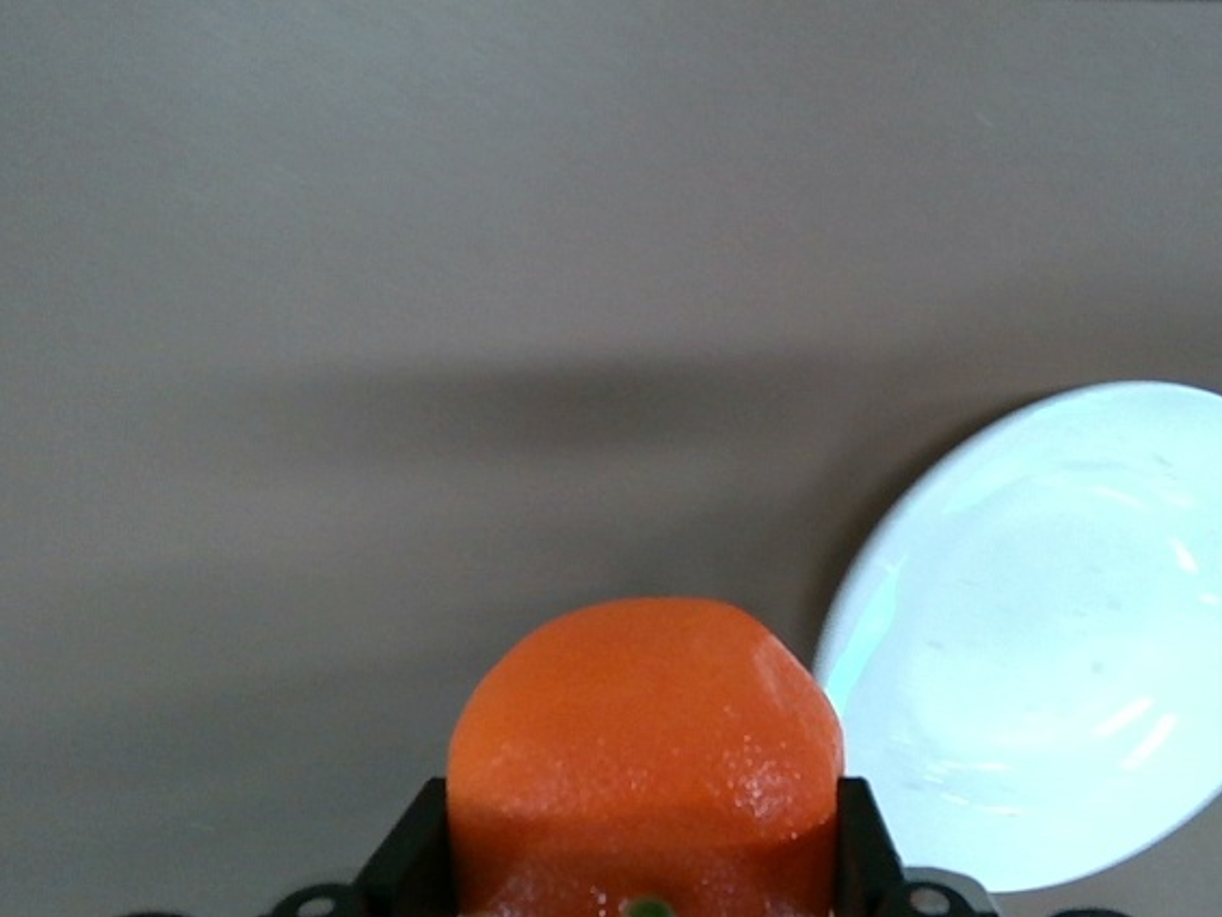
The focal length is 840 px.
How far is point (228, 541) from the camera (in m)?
0.264
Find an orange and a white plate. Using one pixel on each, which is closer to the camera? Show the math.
Orange: pixel (645, 758), depth ≈ 12.7 cm
White plate: pixel (1069, 636), depth ≈ 35.5 cm
Comparison: 12.7 < 35.5
Closer: orange
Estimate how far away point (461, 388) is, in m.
0.265
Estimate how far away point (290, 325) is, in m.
0.247
